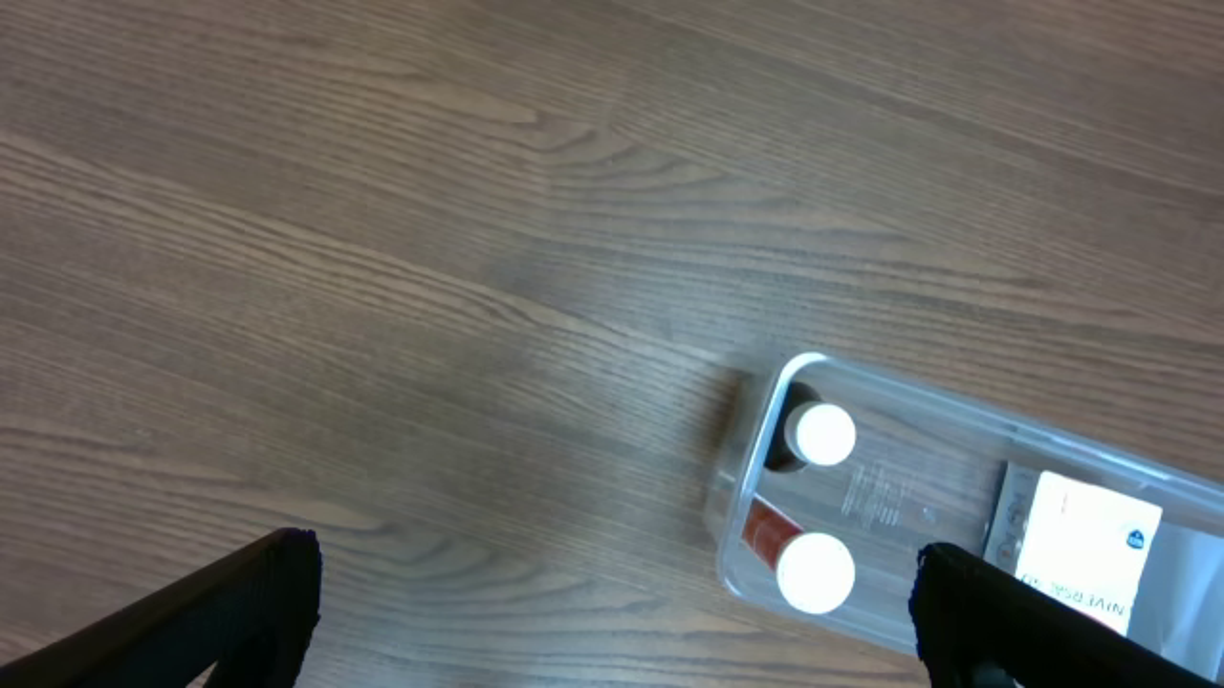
Imagine arms parked at each side of the frame. Which arm, left or right, would need to stretch more to reach the white cap at column 813, row 560?
left
Of the two upright gridlines in a rule-of-thirds overlay, which one, left or right, is closer to the white cap at column 813, row 560?
right
